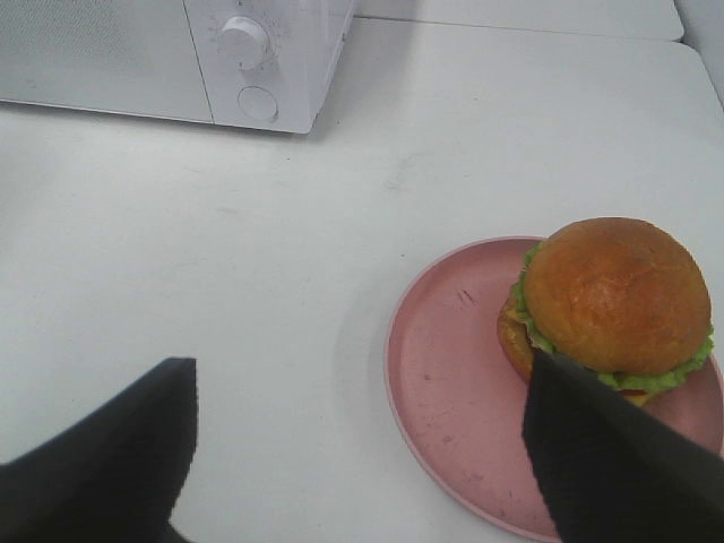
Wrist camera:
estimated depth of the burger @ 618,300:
29.0 centimetres
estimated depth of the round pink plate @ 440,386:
36.9 centimetres
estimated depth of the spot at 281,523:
32.1 centimetres
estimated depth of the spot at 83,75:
50.8 centimetres
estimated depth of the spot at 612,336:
29.1 centimetres
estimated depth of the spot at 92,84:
51.5 centimetres
